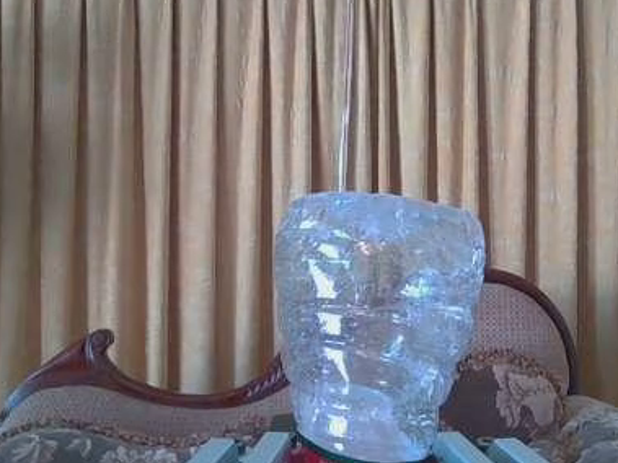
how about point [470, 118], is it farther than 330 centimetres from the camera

No

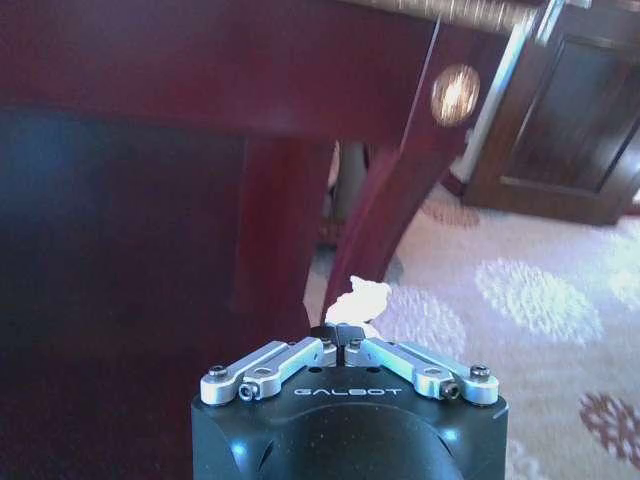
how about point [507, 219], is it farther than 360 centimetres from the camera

No

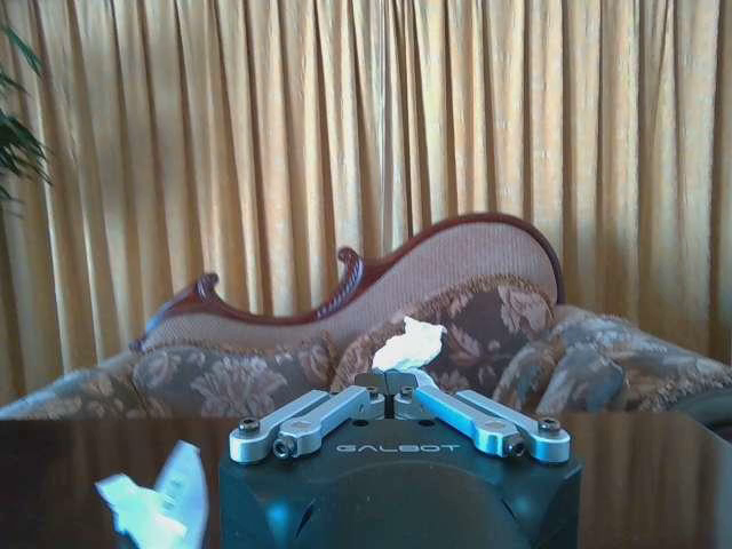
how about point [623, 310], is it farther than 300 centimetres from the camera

No

